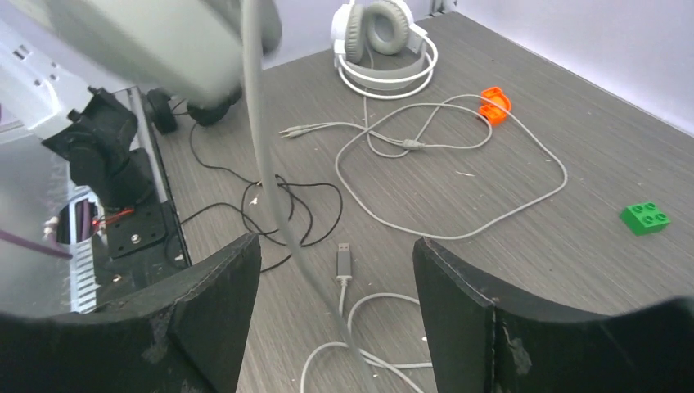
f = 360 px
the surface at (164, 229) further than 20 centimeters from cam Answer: Yes
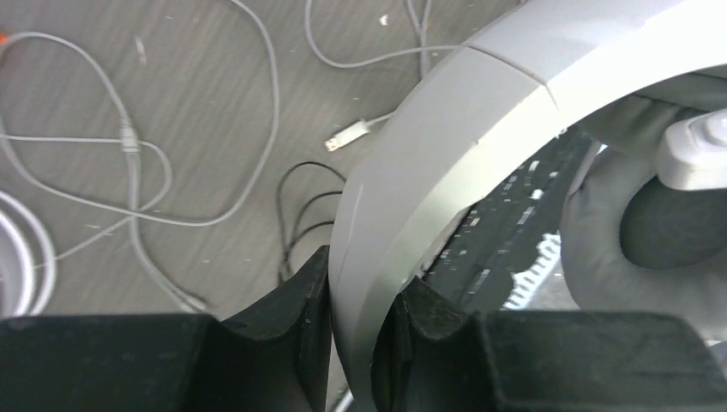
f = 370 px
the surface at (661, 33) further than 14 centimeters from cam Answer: No
